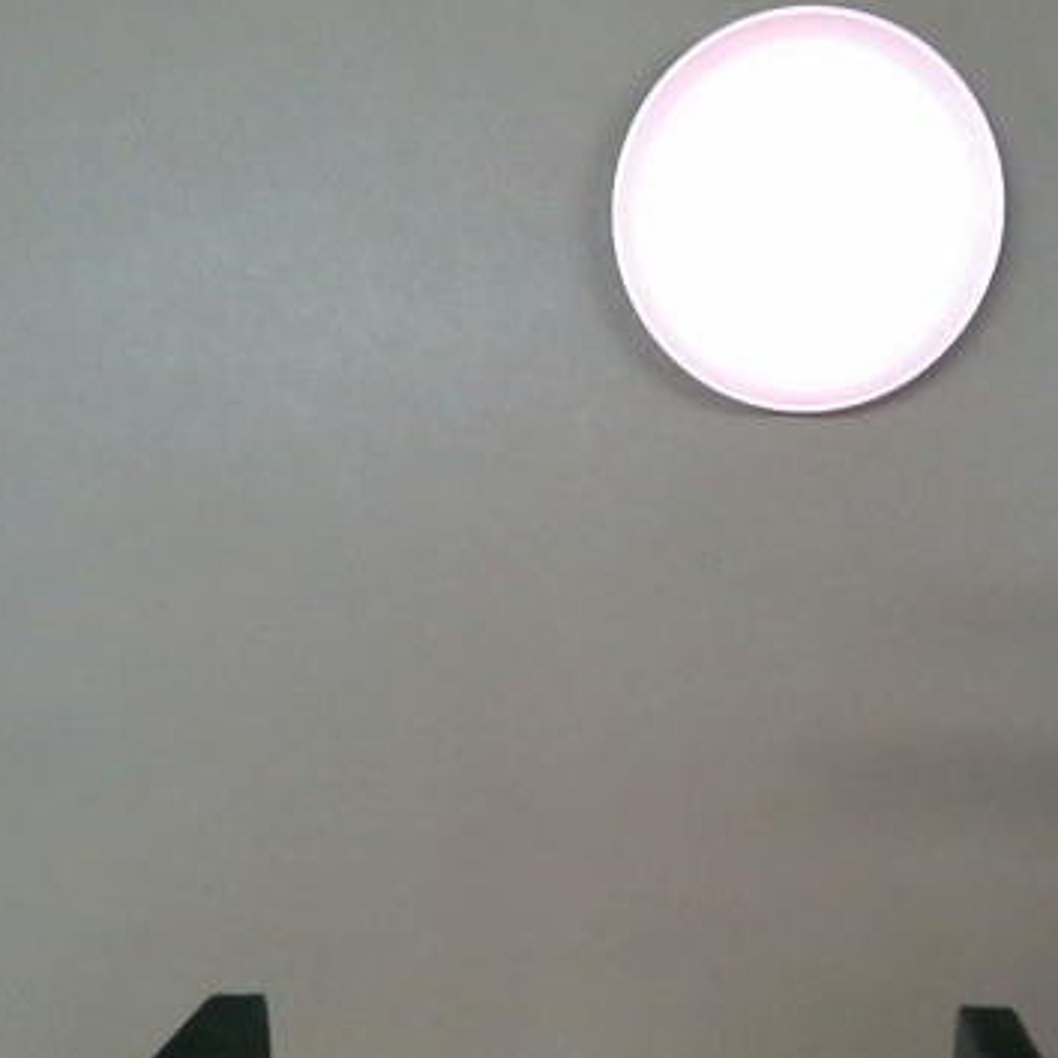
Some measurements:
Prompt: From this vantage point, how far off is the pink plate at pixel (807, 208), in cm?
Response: 60.0 cm from the camera.

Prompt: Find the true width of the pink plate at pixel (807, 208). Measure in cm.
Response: The pink plate at pixel (807, 208): about 19.9 cm.

